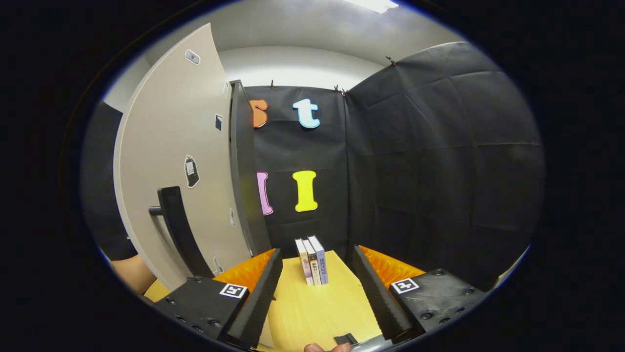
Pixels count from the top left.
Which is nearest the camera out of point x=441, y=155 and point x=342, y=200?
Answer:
Point x=441, y=155.
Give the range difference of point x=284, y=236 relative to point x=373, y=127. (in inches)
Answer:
Roughly 7.7 inches.
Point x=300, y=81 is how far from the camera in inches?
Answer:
Roughly 44.8 inches.
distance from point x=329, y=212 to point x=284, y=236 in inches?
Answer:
Roughly 16.0 inches.
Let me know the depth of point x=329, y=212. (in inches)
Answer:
Roughly 47.0 inches.
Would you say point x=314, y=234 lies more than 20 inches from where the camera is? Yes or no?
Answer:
Yes.
